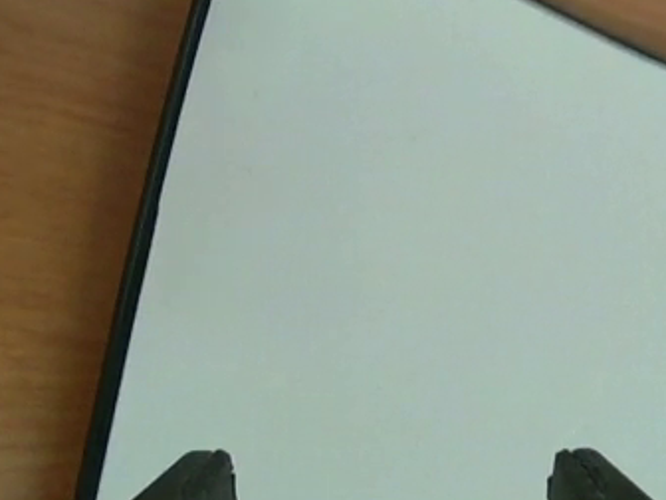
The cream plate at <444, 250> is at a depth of 20.8 cm.
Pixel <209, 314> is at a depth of 17.8 cm.
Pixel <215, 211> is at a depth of 17.7 cm.
